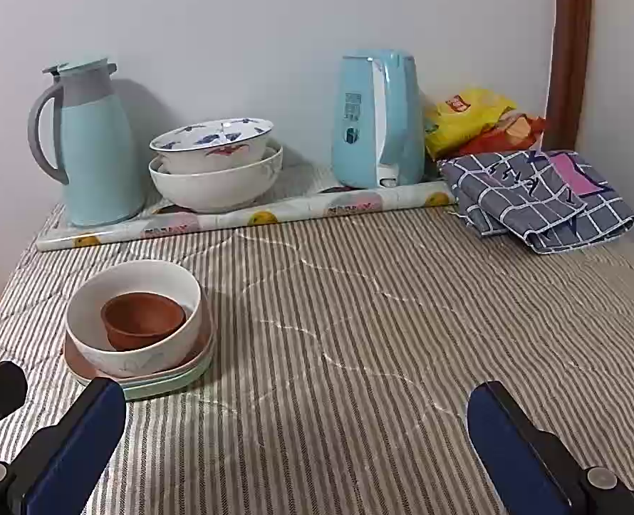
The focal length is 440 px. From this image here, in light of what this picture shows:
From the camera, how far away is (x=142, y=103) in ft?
2.069

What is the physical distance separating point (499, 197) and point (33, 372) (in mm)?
574

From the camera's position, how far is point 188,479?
28.6cm

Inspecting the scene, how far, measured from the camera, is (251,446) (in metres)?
0.311

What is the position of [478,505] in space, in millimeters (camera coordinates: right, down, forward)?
(118, 178, 265)

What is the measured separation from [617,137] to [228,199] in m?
0.689

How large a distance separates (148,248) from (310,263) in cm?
21.2

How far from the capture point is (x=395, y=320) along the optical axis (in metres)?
0.428

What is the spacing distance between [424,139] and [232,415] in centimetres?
51.0

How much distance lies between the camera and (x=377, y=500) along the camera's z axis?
0.275 metres

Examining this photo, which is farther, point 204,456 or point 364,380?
point 364,380

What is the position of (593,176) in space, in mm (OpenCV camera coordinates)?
(435, -127, 582)

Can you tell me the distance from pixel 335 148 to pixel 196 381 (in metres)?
0.414

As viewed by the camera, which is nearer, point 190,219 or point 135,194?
point 190,219

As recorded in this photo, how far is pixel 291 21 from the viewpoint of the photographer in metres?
0.612

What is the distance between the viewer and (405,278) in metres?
0.480

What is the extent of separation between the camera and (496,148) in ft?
2.069

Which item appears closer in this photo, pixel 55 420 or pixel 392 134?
pixel 55 420

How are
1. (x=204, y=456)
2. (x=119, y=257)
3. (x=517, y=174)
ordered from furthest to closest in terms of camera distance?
1. (x=517, y=174)
2. (x=119, y=257)
3. (x=204, y=456)

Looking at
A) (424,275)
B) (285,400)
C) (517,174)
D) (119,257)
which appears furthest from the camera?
(517,174)

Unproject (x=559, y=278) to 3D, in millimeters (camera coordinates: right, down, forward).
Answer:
(293, 24, 472)

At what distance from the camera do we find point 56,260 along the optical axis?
0.521 m

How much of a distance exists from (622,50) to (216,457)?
0.849 meters
